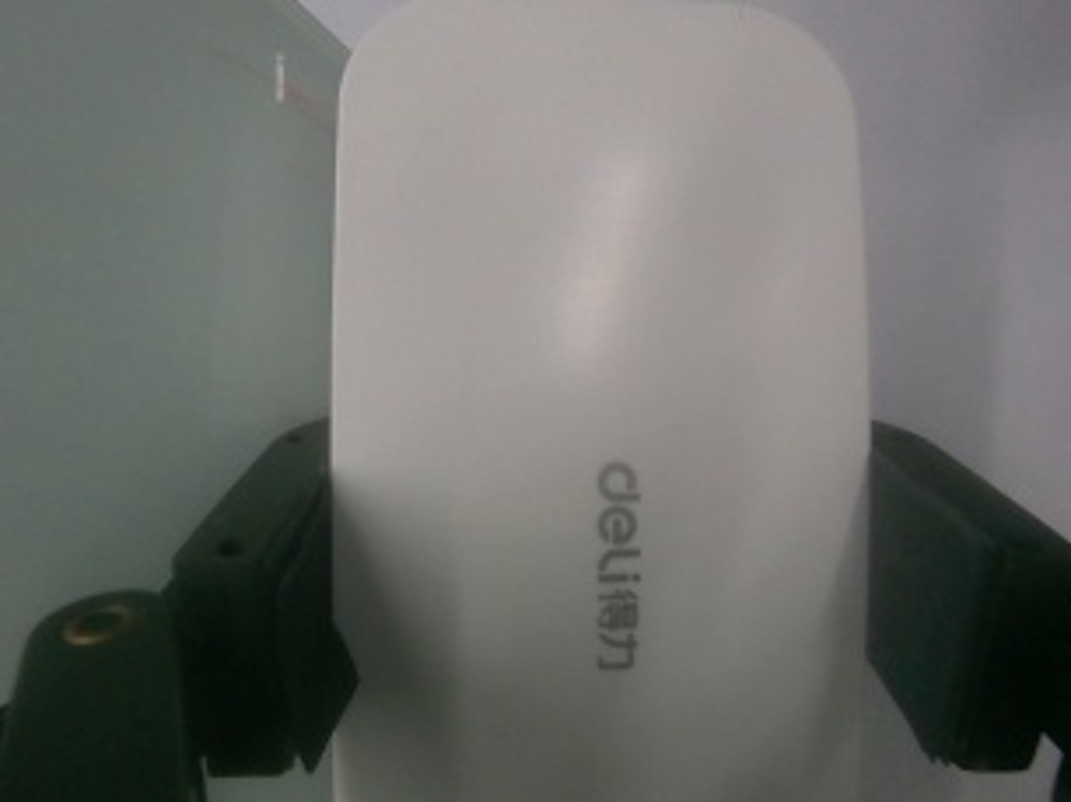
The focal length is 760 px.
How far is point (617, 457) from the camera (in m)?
0.079
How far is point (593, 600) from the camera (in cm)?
8.1
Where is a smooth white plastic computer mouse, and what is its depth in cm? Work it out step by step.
Location: (600, 401)
Opposite edges: (334, 420), (866, 420)
Size in the image = 866 - 334 = 532 px
Actual size ≈ 5.8 cm
Depth = focal length · actual size / size in the image = 760 · 5.8 / 532 = 8.3 cm
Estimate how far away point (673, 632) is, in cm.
8.0
